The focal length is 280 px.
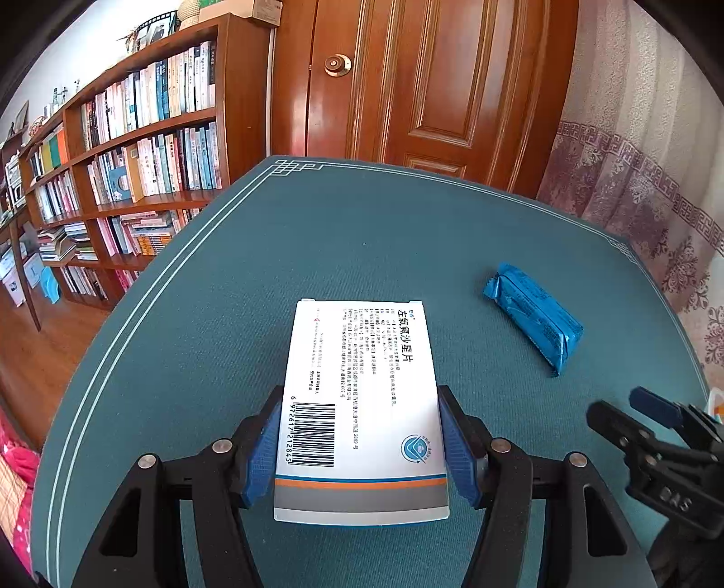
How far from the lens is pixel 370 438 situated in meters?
0.10

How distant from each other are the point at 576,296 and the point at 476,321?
0.15m

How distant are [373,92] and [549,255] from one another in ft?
2.09

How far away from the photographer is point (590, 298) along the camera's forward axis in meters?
0.24

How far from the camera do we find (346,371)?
11.3cm

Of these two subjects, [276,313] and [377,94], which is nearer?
[276,313]

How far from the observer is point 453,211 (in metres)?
0.32

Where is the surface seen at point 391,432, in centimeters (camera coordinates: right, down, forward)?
(1.0, 4.3, 9.9)

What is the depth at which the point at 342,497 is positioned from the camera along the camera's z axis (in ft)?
0.27

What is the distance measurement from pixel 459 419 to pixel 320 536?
0.284 ft

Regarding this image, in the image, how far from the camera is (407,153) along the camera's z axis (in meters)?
0.70

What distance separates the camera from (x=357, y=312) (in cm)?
13.1

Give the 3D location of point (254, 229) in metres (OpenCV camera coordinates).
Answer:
(-0.111, -0.090, 0.258)

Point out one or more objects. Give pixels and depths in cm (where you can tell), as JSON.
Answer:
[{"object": "white medicine box", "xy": [362, 394], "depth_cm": 10.7}, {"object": "wooden door", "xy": [430, 82], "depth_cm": 53.3}, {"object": "blue foil packet", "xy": [534, 317], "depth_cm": 18.4}, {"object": "bookshelf", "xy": [136, 158]}]

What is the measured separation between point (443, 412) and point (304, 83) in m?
0.85

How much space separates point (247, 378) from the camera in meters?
0.15

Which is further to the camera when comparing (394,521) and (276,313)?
(276,313)

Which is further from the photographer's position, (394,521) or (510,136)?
(510,136)
